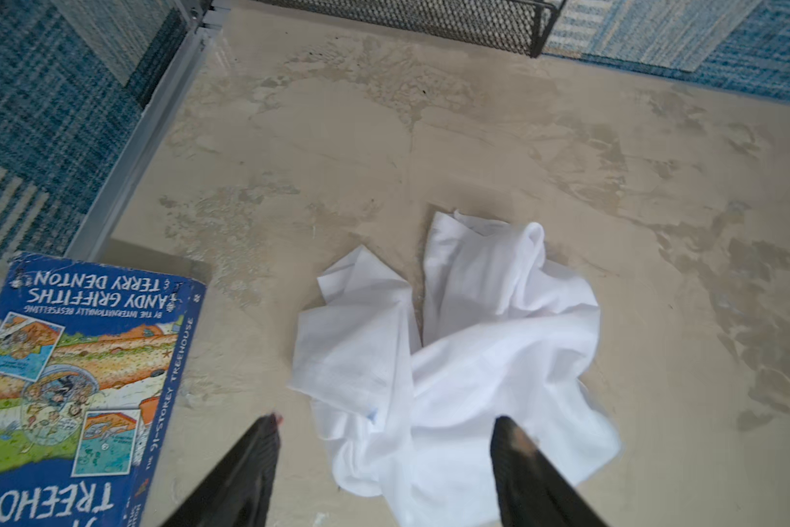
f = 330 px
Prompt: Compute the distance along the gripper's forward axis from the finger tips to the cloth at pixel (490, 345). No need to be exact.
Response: 115 mm ahead.

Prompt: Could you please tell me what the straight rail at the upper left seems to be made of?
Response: Silver-coloured metal

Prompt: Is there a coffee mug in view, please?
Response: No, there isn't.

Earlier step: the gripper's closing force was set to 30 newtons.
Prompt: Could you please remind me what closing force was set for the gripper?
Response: 30 newtons

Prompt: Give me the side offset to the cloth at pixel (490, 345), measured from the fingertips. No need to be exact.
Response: Something like 78 mm to the right.

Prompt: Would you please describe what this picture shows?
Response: A crumpled white cloth lies on a beige, patchy surface in front of two dark gripper fingers, with a blue illustrated book at the left and blue woven-looking material beyond the surface.

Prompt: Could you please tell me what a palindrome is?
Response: A palindrome is a word or phrase that reads the same forwards and backwards, such as "level".

